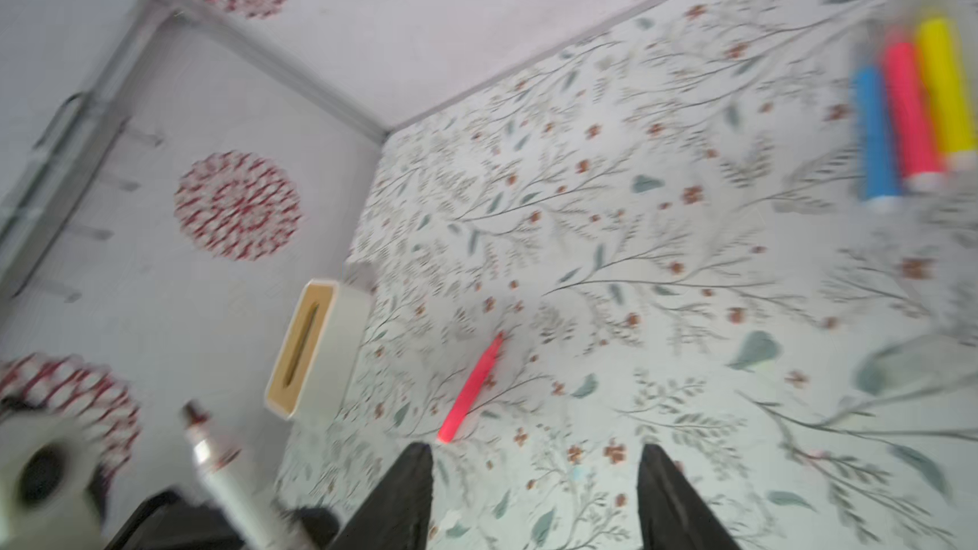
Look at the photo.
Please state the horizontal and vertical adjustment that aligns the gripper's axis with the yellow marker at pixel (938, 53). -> Right 25.2 cm and up 8.2 cm
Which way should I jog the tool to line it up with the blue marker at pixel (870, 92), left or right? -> Right
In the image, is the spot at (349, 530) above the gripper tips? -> No
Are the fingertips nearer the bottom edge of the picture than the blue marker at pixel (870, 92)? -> Yes
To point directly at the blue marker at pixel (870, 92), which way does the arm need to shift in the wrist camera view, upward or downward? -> Up
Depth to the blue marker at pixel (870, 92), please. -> 25.1 cm
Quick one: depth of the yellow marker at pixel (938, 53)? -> 23.4 cm
